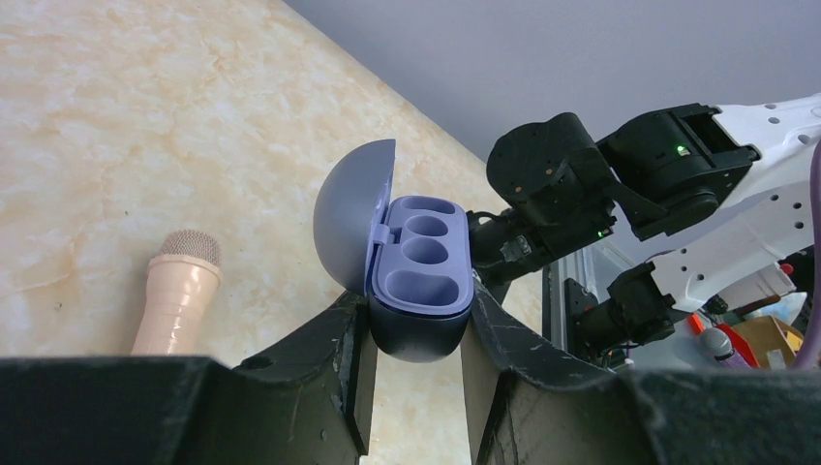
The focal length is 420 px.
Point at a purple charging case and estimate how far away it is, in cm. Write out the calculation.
Location: (391, 244)
Edges: (340, 160), (461, 337)
Apparent size = √((461 - 340)² + (337 - 160)²) = 214 px
Physical size ≈ 6.0 cm
Depth = focal length × physical size / apparent size = 420 × 6.0 / 214 = 11.8 cm
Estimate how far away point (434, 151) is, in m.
0.67
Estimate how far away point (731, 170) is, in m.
0.27
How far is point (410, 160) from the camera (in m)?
0.62
